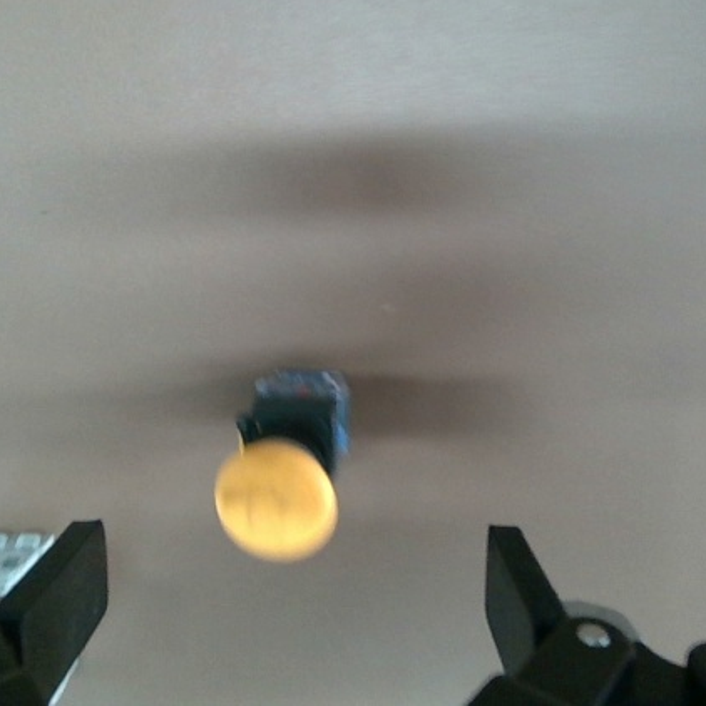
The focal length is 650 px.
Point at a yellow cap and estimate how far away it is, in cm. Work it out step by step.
Location: (276, 501)
Opposite edges: (251, 444), (299, 557)
Span in pixels = √((299 − 251)² + (557 − 444)²) = 123 px
Real span ≈ 4.0 cm
Depth = focal length × real span / span in pixels = 650 × 4.0 / 123 = 21.1 cm
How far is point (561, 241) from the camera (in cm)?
24.6
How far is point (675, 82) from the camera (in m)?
0.227
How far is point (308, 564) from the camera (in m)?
0.294
